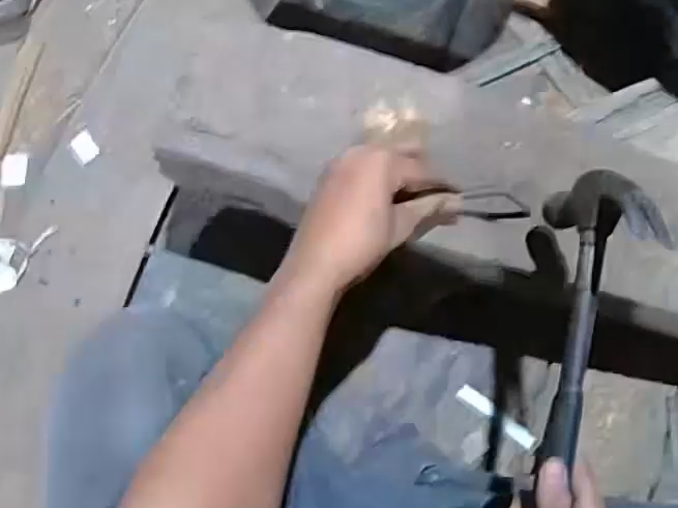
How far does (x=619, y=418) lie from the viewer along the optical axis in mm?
606

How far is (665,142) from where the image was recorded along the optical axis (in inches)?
24.06

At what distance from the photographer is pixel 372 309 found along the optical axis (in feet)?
1.905

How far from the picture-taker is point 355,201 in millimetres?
397

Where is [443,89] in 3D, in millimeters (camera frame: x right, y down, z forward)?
(82, -137, 512)

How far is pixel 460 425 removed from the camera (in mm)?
581

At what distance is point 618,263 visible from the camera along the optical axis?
1.683 ft

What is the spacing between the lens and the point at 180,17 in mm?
648

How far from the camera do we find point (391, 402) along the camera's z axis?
0.578 meters

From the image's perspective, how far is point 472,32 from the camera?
2.257ft

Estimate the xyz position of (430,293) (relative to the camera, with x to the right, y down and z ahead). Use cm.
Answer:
(8.4, 3.7, 58.1)
